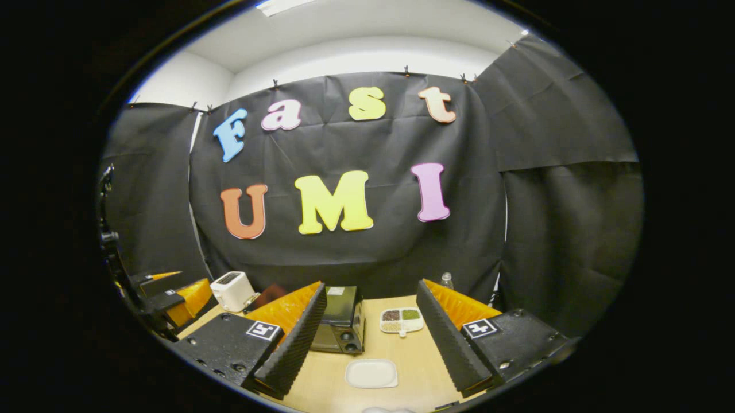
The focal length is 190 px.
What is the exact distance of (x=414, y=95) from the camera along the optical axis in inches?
32.72

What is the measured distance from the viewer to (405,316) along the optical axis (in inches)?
22.95

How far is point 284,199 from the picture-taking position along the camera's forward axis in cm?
82.5

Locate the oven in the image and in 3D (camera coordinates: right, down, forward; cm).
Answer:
(339,320), at (-7.4, 32.1, 38.3)

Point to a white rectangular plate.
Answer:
(371, 373)

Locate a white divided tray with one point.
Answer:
(402, 320)

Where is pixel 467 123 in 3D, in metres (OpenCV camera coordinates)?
(0.547, -0.550, 0.797)

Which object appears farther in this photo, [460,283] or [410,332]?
[460,283]

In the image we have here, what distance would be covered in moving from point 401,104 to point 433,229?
2.548ft

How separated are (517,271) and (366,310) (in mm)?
802

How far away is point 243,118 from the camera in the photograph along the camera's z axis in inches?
30.13

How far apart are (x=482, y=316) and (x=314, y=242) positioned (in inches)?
32.93

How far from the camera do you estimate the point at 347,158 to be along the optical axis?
846mm

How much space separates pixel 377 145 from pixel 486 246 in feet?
2.722

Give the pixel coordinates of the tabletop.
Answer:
(413, 367)

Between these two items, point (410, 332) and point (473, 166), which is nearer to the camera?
point (410, 332)

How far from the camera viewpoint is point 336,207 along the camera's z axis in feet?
2.771

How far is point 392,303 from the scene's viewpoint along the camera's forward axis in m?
0.701

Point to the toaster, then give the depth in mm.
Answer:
(232, 291), 600 mm

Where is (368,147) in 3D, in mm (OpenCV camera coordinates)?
(-1, -349, 844)

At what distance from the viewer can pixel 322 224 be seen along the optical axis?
0.847 metres

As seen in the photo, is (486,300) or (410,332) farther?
(486,300)
